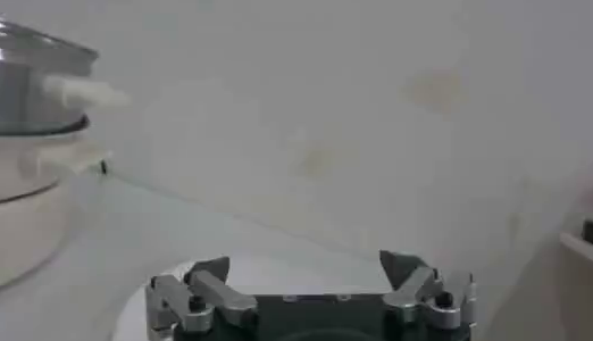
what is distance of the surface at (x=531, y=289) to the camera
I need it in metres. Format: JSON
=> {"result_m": 0.672}
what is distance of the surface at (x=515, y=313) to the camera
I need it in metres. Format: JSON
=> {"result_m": 0.685}
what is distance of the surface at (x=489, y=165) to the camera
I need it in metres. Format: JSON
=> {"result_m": 0.629}
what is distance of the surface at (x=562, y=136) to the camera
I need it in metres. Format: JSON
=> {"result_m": 0.612}
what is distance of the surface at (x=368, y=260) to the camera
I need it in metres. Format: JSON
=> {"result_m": 0.667}
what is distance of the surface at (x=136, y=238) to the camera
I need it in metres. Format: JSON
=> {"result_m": 0.494}
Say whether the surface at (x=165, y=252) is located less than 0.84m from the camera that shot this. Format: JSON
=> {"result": true}
